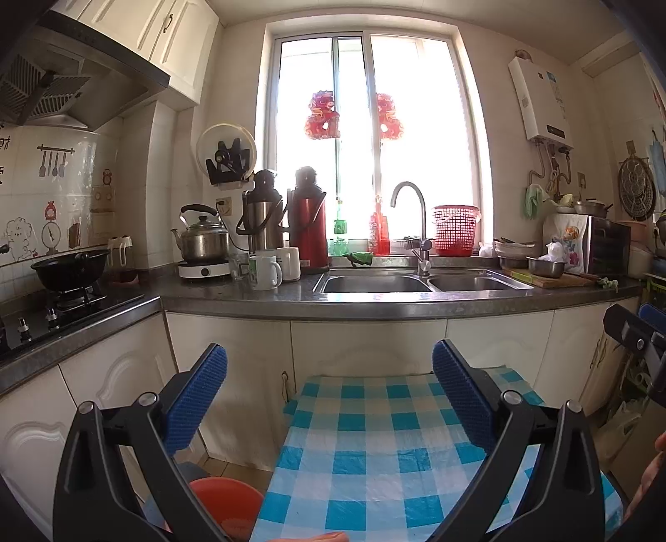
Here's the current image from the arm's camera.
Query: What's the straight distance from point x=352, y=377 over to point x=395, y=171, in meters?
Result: ~0.980 meters
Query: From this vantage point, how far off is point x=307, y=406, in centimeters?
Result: It's 51.6 centimeters away.
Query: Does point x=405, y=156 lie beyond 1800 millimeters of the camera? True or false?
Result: false
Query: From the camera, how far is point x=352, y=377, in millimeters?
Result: About 640 millimeters from the camera.
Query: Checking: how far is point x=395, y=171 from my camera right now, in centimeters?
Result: 116.8 centimeters, roughly.
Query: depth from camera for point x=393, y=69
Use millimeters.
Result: I'd say 1075 millimeters.
